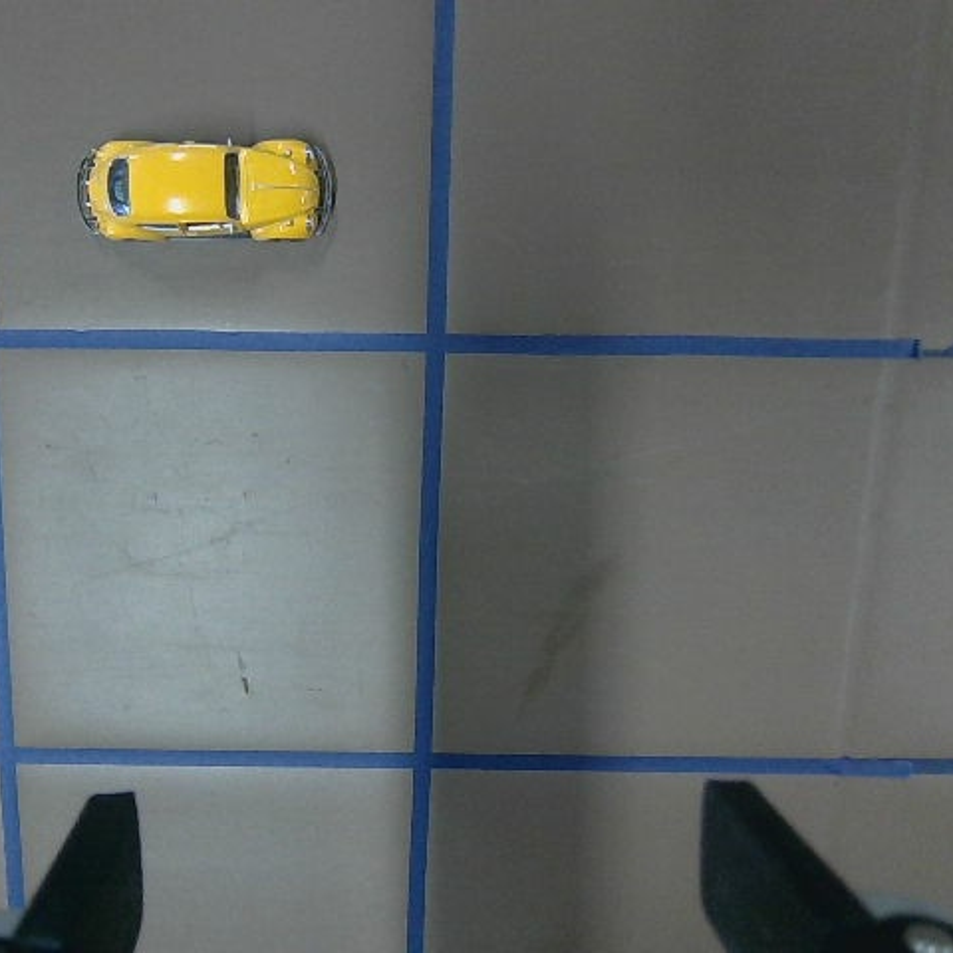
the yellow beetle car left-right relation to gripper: Left.
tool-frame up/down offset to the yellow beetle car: 16.3 centimetres up.
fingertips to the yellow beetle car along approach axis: 29.8 centimetres.
